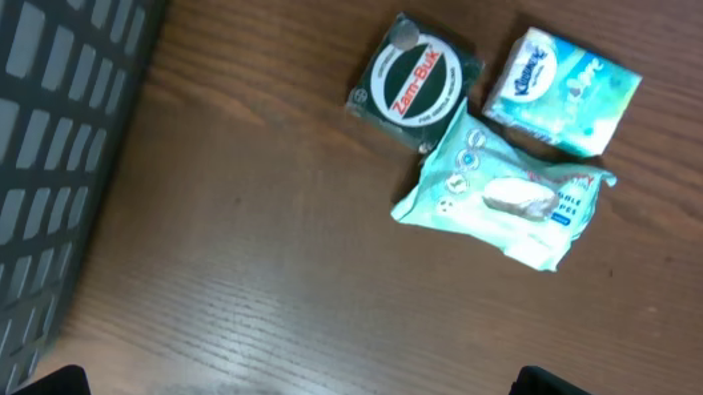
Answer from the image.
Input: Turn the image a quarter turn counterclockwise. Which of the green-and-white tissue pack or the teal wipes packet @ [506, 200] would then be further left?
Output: The green-and-white tissue pack
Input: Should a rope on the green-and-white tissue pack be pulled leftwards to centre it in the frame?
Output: Yes
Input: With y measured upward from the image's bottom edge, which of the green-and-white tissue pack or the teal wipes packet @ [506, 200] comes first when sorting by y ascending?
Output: The teal wipes packet
